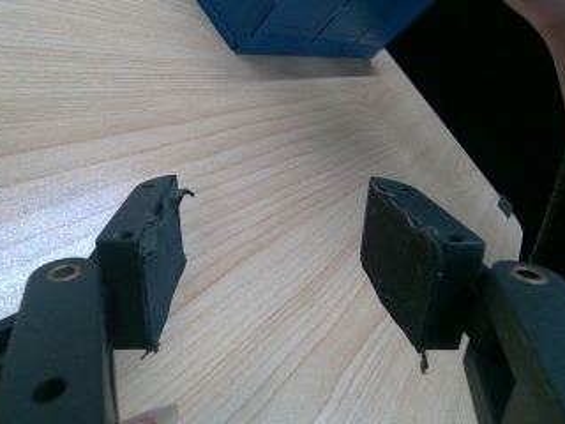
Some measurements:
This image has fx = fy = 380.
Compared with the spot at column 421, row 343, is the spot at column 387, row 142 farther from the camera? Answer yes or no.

Yes.

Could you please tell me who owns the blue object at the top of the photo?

I'm sorry, but I can't tell who owns it from a photo.

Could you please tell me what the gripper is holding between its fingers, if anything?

Nothing; the gripper is open.

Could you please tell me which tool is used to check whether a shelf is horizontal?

A spirit level.

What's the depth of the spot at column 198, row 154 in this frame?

Around 18.4 centimeters.

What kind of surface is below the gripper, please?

A light wood-grain tabletop.

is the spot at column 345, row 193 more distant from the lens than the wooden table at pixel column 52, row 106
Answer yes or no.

Yes.

